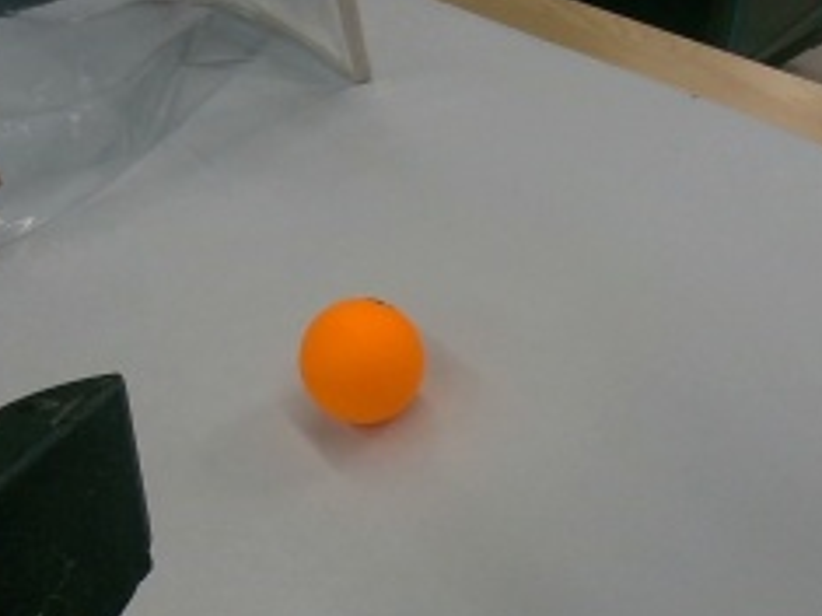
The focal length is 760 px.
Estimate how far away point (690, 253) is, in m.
0.309
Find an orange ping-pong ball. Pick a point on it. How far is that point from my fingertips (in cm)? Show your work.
Where the fingertips would meet: pixel (524, 457), depth ≈ 11.2 cm
Orange ping-pong ball: pixel (358, 344), depth ≈ 23.0 cm
Ahead = object depth - fingertip depth = 23.0 - 11.2 = 11.8 cm
Right of the fingertips ≈ -4.1 cm
Down from the fingertips ≈ -2.7 cm
Total distance = √(ahead² + right² + down²) = √(11.8² + (-4.1)² + (-2.7)²) = 12.8 cm
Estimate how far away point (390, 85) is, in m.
0.418
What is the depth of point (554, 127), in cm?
38.2
